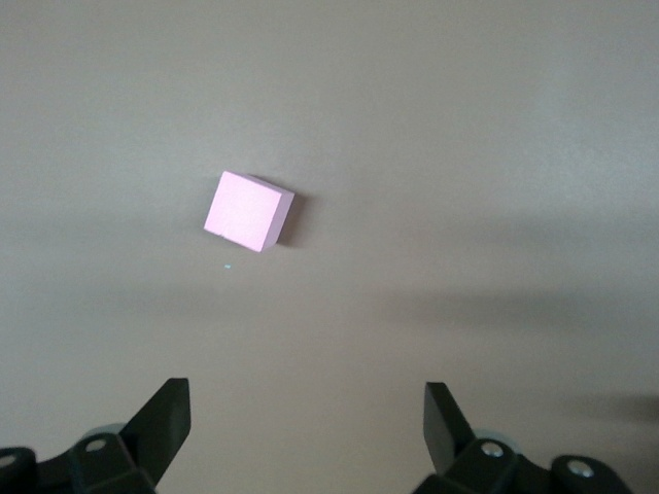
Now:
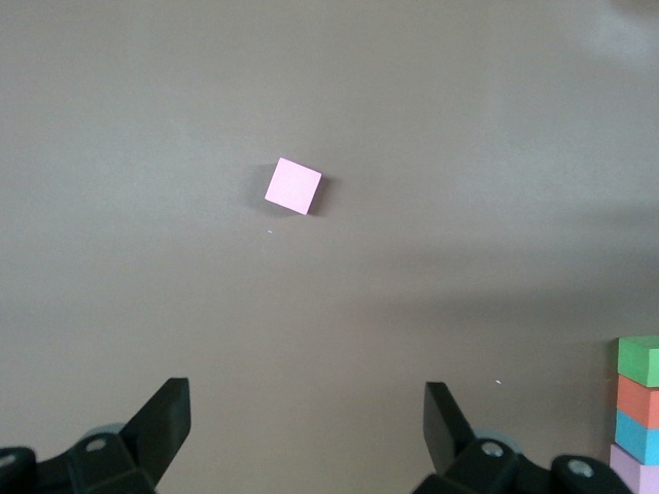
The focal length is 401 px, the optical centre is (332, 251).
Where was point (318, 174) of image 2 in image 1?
[282, 194]
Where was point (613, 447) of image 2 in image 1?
out of view
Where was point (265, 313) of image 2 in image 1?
[223, 371]
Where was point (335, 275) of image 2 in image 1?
[314, 327]
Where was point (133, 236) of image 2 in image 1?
[62, 266]
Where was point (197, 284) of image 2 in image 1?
[139, 330]
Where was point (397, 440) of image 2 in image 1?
out of view
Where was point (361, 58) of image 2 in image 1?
[353, 20]
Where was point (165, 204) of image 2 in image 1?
[98, 227]
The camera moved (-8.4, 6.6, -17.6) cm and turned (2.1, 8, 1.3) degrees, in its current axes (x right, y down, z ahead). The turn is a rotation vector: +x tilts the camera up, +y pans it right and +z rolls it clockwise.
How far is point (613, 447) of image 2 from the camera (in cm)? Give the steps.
Match in image 1: out of view, so can't triangulate
Estimated depth ≈ 65.8 cm
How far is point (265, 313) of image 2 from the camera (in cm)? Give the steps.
Match in image 1: (223, 371)
Lens distortion: small
With the camera's turn undone = (223, 371) rotated by (-2.1, -8, -1.3) degrees = (161, 397)
Disparity in x = 161 - 265 = -104 px
Pixels from centre = 161 - 332 = -171 px
Depth = (focal length · move right - pixels from centre · move ahead) / disparity = (401 · (-8.4) - (-171) · (-17.6)) / (-104) = (-3368.4 - 3009.6) / (-104) = -6378 / (-104) = 61.3 cm
